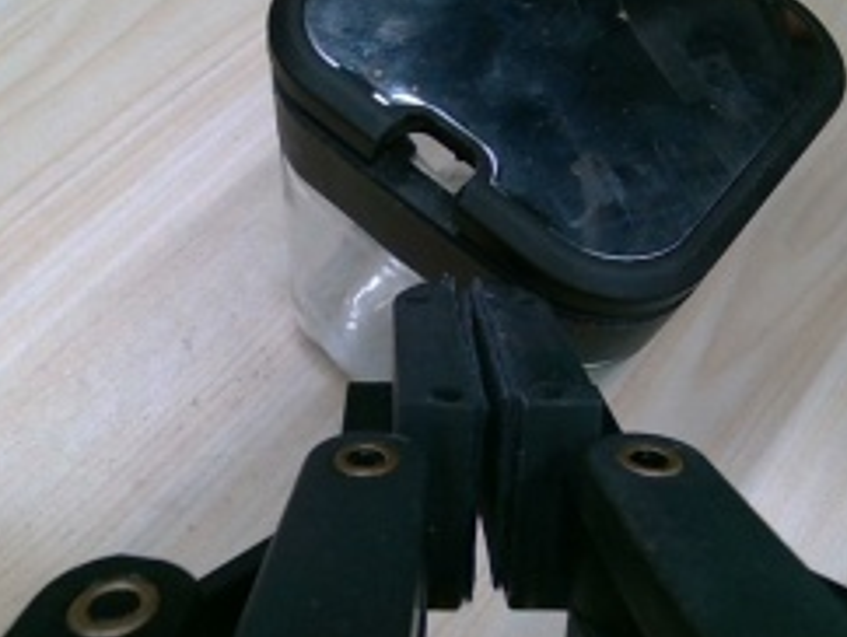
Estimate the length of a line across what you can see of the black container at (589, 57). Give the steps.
True size ~ 8.0 cm
Opposite edges: (286, 155), (818, 129)
Size in pixels = sqrt((818 - 286)**2 + (155 - 129)**2) = 533 px
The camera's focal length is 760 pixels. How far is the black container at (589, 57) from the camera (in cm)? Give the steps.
Distance from the camera = focal length * true size / size in pixels = 760 * 8.0 / 533 = 11.4 cm
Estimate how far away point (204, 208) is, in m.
0.20
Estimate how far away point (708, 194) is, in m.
0.10
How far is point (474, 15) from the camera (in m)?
0.11
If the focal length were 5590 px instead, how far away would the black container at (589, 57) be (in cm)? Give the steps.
Distance from the camera = focal length * true size / size in pixels = 5590 * 8.0 / 533 = 83.9 cm
